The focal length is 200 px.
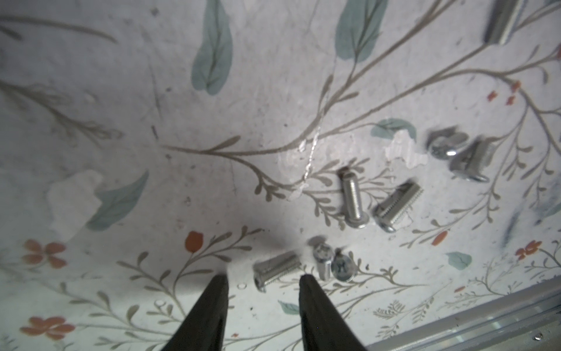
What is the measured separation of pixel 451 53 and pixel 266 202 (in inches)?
3.25

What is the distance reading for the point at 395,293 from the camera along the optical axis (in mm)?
132

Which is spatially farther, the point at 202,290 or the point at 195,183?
the point at 202,290

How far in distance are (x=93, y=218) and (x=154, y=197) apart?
23mm

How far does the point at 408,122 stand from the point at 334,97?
0.034 m

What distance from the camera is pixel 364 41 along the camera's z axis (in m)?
0.062

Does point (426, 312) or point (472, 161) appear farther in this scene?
point (426, 312)

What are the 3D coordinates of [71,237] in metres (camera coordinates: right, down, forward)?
(-0.074, 0.022, 0.074)

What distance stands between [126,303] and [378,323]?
16.6 centimetres

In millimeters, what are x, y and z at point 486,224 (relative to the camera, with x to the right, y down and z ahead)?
(127, 27, 114)

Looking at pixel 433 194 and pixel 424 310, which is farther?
pixel 424 310

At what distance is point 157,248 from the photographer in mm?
82

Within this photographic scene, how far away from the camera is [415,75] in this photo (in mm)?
69

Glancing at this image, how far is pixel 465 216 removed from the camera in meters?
0.108

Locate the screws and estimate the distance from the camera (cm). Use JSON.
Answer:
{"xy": [278, 269], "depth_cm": 9.8}

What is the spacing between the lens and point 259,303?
0.108 meters

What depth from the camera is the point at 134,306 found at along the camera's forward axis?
3.71 inches

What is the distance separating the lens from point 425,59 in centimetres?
6.7
